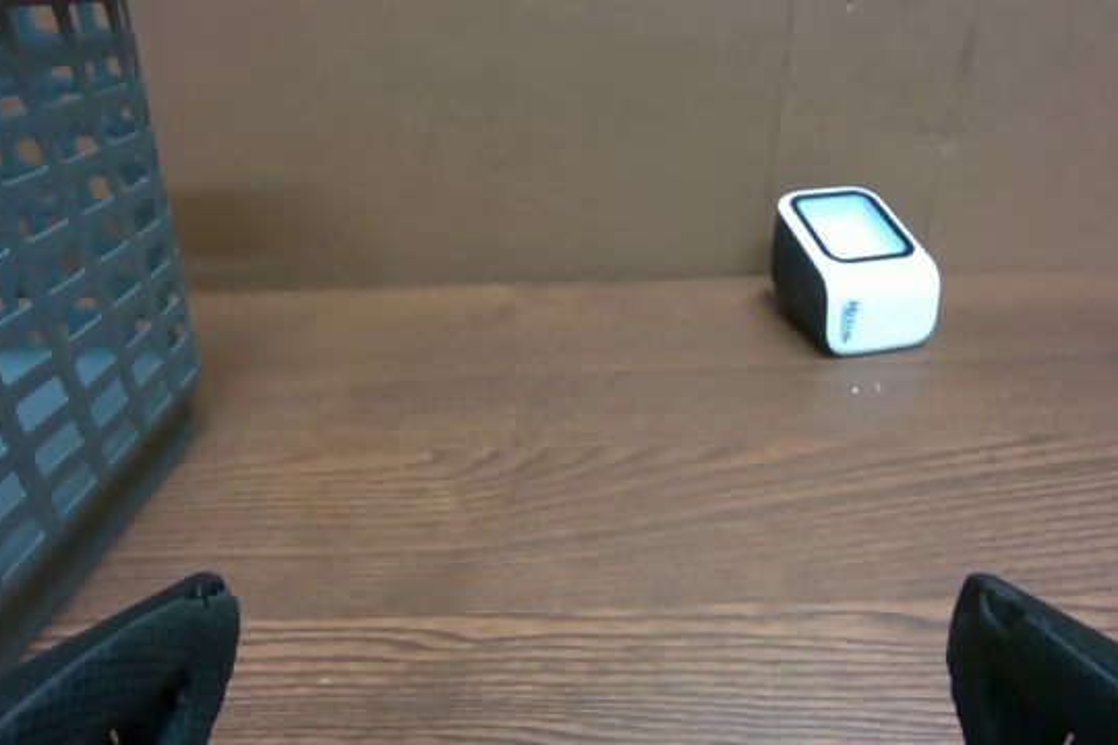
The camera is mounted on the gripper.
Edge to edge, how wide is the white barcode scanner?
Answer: 4.9 inches
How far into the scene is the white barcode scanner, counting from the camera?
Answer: 18.7 inches
